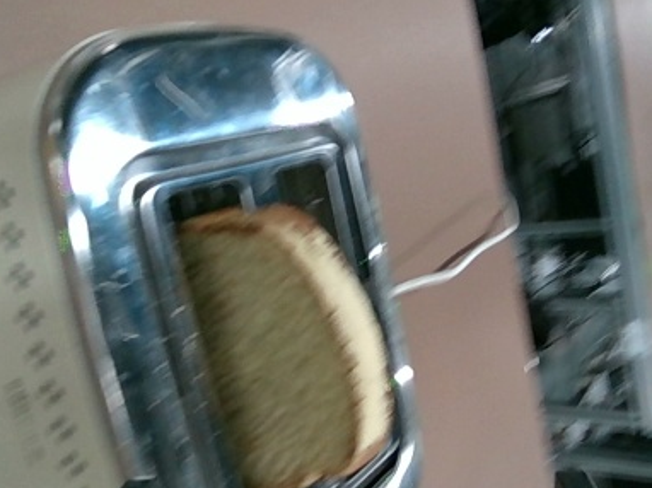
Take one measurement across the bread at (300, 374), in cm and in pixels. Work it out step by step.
Real size ~ 10.1 cm
Edge pixels: (257, 208), (328, 478)
Size in the image = sqrt((328 - 257)**2 + (478 - 208)**2) = 279 px
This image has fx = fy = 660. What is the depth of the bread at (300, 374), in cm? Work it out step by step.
Depth = focal length * real size / size in the image = 660 * 10.1 / 279 = 23.9 cm
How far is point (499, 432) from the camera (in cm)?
79.5
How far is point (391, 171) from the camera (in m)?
0.64
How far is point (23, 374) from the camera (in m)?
0.23
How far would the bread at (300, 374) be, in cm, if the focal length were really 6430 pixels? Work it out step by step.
Depth = focal length * real size / size in the image = 6430 * 10.1 / 279 = 232.8 cm
